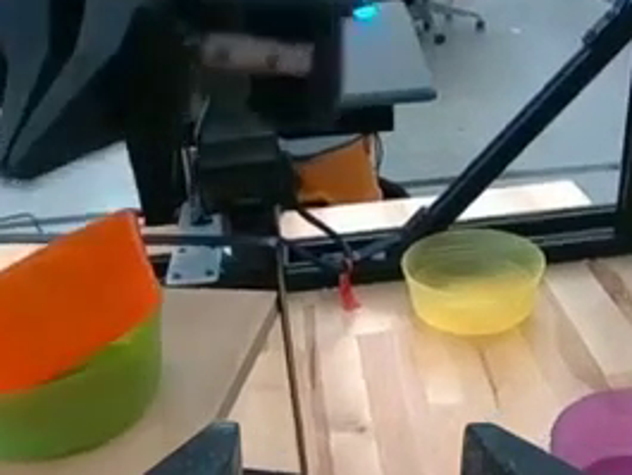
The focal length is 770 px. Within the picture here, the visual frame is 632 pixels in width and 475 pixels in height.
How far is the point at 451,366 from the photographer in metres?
0.608

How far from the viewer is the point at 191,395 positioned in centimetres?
36.2

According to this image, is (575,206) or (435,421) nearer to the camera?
(435,421)

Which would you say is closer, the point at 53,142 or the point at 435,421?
the point at 53,142

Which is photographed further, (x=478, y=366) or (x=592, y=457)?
(x=478, y=366)

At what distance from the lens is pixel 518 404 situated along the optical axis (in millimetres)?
559

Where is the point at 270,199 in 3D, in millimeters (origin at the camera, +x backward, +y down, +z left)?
(-689, -32, 41)

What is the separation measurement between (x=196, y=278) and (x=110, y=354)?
15.62 inches

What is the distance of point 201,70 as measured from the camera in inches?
11.81

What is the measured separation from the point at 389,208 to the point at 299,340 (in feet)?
0.815

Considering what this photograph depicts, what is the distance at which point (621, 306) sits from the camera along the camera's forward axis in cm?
66.4

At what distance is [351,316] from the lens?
687 mm

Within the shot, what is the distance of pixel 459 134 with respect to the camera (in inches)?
128.68

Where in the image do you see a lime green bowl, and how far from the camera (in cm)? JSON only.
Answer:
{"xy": [51, 399], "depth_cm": 31.7}

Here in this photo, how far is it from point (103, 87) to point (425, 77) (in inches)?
34.27

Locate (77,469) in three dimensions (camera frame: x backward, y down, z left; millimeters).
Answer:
(-321, 100, 103)

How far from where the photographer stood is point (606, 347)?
2.010 feet

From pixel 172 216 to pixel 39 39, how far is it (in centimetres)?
85.3
